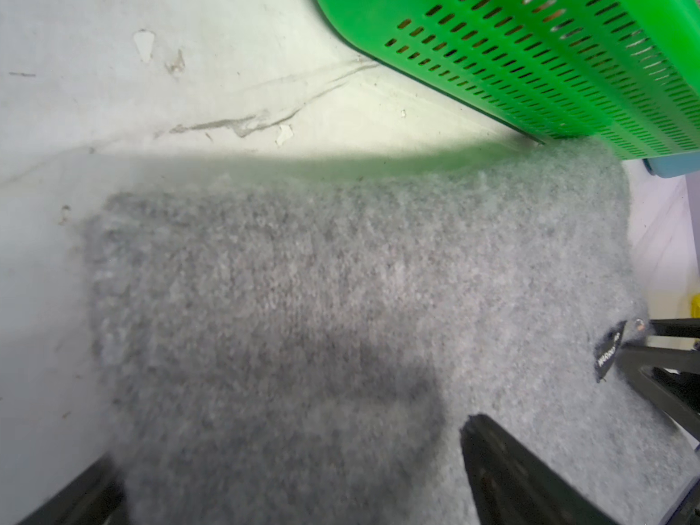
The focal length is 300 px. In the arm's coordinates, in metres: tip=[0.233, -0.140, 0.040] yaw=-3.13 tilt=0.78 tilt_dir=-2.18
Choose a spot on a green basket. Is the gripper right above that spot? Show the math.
Green basket: at (616, 68)
Where the gripper would land: (325, 430)
Gap right in the image ≈ 0.119 m
Gap up in the image ≈ 0.133 m
Image right, in the arm's axes = (cos(yaw), sin(yaw)) = (cos(-3.13), sin(-3.13)) = (-1.000, -0.012)
Image up, in the arm's axes = (-sin(yaw), cos(yaw)) = (0.012, -1.000)
Move = gap right * image right + gap up * image up = 0.119 * (-1.000, -0.012) + 0.133 * (0.012, -1.000) = (-0.117, -0.134) m
Goal = tip + move = (0.233, -0.140) + (-0.117, -0.134) = (0.116, -0.274) m
Length of the move = sqrt((-0.117)^2 + (-0.134)^2) = 0.178 m
Lined up (within 0.02 m)? 0.178 >= 0.02, so no
